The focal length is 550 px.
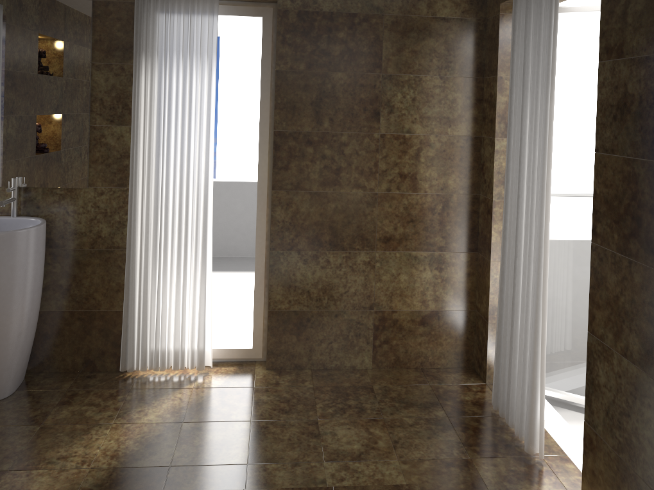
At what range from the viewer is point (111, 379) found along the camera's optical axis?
11.1 feet

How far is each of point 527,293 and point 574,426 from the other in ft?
2.79

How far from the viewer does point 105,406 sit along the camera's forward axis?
3105 millimetres

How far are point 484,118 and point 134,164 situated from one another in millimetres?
2078

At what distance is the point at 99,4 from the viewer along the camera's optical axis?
2.94m

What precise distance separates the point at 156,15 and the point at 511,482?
9.49 feet

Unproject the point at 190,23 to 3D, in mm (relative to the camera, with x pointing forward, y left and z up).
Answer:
(2982, 785, 1246)

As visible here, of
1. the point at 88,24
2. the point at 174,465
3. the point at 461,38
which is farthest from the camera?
the point at 461,38

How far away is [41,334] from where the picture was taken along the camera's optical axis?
337cm

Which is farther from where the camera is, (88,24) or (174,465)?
(88,24)

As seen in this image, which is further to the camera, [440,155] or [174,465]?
[440,155]

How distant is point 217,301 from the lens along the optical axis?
4.71 meters

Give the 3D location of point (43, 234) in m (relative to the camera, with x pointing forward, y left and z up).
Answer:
(3.03, 1.52, 0.06)

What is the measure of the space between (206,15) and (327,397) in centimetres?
224

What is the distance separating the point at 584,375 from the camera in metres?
3.28

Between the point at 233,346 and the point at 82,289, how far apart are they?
1062mm

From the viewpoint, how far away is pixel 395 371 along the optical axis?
3.60 meters

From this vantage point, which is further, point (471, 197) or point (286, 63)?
point (471, 197)

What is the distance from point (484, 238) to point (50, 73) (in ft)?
8.83

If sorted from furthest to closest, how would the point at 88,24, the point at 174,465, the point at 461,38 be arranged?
the point at 461,38 > the point at 88,24 > the point at 174,465

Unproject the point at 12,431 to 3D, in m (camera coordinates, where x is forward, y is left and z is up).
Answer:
(2.88, 1.48, -0.85)

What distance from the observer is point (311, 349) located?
3.55m

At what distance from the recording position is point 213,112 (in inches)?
124
